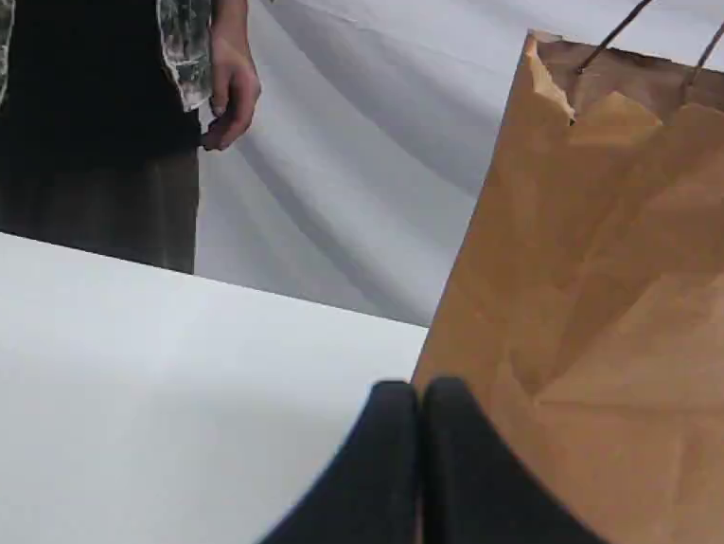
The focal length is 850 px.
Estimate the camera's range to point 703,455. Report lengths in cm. 34.5 centimeters
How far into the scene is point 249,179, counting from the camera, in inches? 51.9 inches
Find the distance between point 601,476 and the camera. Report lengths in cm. 35.1 centimeters
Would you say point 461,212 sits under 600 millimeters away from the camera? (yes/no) no
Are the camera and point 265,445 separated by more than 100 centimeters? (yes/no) no
